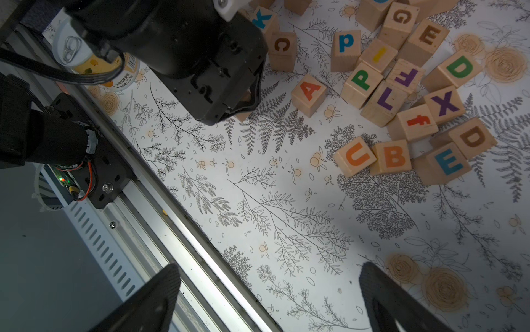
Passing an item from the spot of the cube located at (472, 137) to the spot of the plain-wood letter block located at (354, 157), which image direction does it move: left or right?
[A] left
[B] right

[A]

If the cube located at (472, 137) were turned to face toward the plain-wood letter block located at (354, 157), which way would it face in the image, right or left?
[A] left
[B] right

[A]

